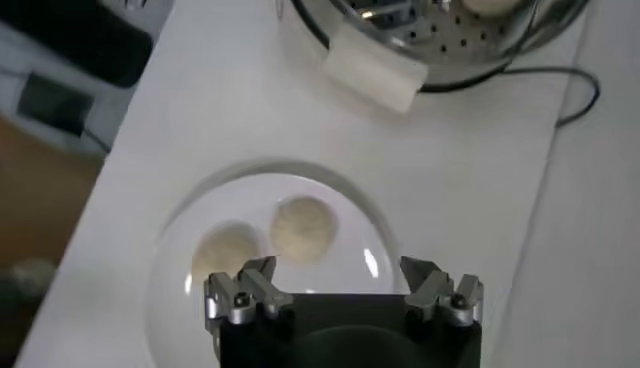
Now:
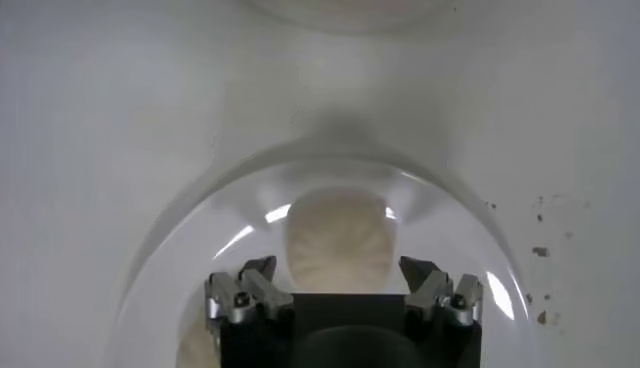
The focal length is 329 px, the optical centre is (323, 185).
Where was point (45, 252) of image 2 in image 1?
[141, 180]
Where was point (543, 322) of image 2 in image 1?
hidden
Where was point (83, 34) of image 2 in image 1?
[201, 62]
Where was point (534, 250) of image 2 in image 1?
hidden
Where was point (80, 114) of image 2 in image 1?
[185, 107]
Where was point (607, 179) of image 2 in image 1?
[480, 242]
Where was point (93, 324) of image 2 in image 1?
[155, 230]
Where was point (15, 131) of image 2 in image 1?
[146, 106]
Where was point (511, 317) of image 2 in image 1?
hidden
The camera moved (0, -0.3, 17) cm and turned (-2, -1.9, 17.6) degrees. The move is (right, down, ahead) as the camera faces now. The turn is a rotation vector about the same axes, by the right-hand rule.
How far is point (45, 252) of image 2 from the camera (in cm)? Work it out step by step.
Same point in image 1: (141, 180)
Lens distortion: small
Without the rotation = (141, 180) rotated by (2, 1.9, -17.6) degrees = (160, 221)
Parallax in x = 160 - 45 = 115 px
Pixels from centre = 160 - 323 = -163 px
Depth = (focal length × move right - pixels from centre × move ahead) / parallax = (329 × 0 - (-163) × 17) / 115 = (0 - (-2771)) / 115 = 2771 / 115 = 24.1 cm
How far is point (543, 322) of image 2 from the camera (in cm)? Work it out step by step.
Same point in image 1: hidden, so can't triangulate
Depth by eye ≈ 27.3 cm
